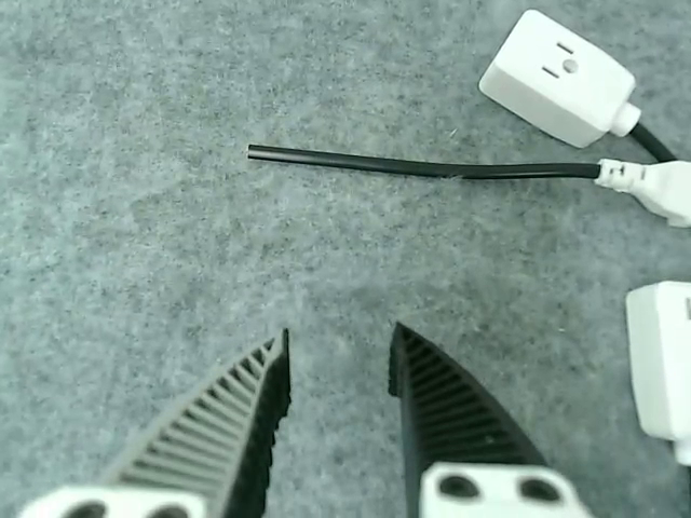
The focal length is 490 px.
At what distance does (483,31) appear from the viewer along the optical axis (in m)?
0.155

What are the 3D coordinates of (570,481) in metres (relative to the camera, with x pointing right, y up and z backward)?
(0.067, -0.065, -0.141)

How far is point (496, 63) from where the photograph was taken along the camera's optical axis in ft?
0.469

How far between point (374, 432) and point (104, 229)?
0.324 ft

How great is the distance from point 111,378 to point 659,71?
0.188 m

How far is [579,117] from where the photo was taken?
0.142m

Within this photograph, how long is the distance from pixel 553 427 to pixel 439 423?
0.061 m

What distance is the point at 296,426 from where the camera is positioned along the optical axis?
0.140 metres

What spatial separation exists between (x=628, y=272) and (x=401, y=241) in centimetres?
6.9

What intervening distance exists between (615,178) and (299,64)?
100 millimetres

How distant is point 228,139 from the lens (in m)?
0.151

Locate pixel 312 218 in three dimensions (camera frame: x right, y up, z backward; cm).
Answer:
(-0.7, 1.1, -14.5)

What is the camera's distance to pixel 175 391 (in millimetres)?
140

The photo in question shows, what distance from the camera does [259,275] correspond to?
0.473 ft

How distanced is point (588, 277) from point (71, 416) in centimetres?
15.5

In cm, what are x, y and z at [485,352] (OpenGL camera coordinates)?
(4.4, -2.9, -14.5)

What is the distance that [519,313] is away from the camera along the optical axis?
0.146 meters

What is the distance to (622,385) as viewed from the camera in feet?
0.476
